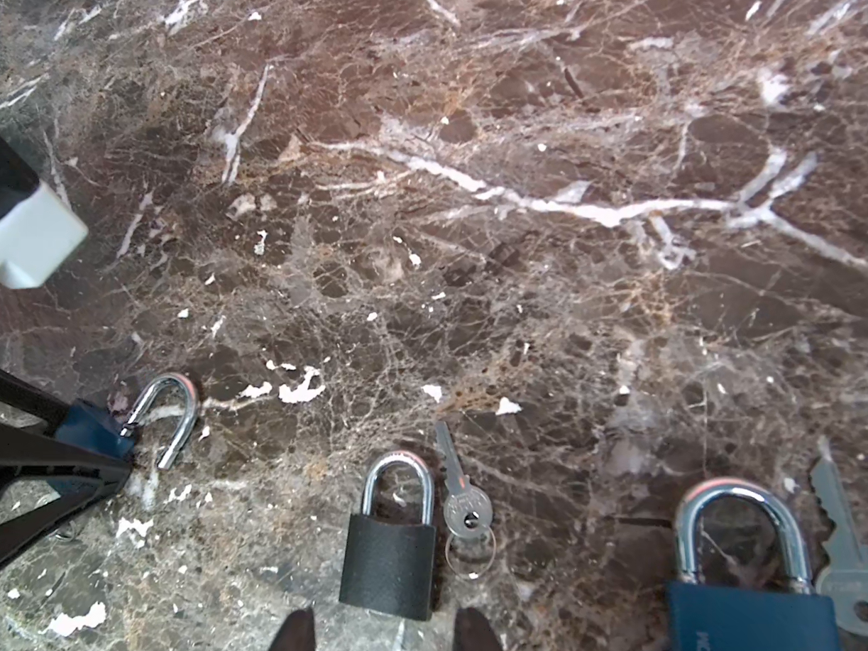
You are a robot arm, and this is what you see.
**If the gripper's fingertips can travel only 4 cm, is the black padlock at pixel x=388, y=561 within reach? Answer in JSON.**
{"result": false}

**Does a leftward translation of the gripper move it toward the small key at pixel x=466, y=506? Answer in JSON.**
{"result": false}

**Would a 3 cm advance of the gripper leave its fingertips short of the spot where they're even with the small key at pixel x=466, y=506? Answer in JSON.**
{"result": true}

